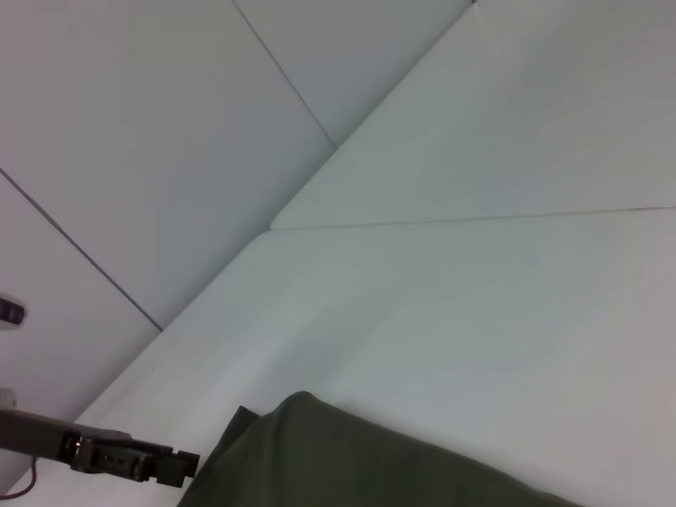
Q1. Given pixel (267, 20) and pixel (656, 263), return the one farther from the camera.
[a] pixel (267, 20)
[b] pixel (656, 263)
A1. [a]

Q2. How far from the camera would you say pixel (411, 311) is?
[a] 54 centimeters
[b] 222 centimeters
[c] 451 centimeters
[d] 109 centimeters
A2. [a]

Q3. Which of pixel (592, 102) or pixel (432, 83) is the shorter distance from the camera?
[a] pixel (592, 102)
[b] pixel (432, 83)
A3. [a]

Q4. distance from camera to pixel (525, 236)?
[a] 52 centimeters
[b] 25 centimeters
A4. [a]

